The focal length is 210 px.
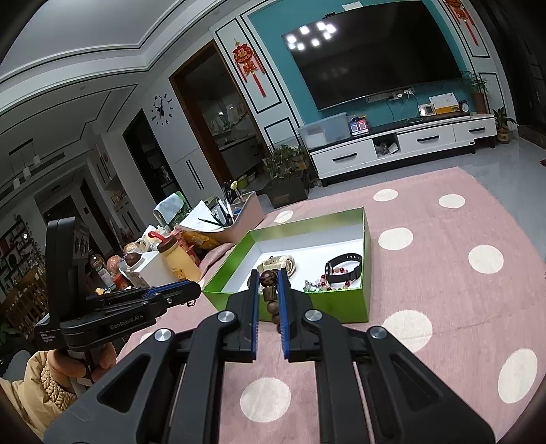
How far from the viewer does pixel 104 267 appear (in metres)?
0.70

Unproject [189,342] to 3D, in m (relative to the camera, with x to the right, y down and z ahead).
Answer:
(-0.031, 0.047, 0.068)

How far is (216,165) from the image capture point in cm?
280.2

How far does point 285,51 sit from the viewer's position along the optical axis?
64.67 inches

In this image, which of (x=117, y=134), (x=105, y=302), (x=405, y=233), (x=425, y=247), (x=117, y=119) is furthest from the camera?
(x=117, y=134)

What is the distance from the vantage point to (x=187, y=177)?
3015 mm

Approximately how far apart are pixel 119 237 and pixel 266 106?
4.12 metres

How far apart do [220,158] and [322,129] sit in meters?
1.68

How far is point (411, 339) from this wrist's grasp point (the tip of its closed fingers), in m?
0.21

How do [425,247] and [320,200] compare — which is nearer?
[425,247]

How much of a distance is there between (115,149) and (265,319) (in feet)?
13.79

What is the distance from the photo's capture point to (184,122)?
2.51 m

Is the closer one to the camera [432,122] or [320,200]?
[320,200]

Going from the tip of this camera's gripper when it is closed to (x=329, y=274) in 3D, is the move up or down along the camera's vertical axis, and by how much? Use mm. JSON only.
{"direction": "down", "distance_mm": 49}

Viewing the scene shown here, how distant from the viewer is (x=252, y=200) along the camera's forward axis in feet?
2.31

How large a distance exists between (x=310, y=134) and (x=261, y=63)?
99.0 centimetres

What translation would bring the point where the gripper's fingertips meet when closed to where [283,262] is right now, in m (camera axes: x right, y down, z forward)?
(0.025, 0.040, 0.265)

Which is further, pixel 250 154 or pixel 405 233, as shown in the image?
pixel 250 154

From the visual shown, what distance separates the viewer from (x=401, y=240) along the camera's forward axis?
13.59 inches

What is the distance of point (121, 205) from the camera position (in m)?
3.49

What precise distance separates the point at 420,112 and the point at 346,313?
217.7 cm

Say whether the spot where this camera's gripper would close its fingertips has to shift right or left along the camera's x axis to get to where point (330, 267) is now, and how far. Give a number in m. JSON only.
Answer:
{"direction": "right", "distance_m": 0.099}

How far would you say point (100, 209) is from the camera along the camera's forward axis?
3813 mm

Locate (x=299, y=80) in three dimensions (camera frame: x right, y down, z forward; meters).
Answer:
(0.303, -1.451, 1.786)

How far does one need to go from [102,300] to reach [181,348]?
167mm

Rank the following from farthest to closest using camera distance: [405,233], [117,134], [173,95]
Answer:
[117,134], [173,95], [405,233]

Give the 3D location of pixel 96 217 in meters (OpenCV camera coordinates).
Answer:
(-4.228, -0.109, 3.818)
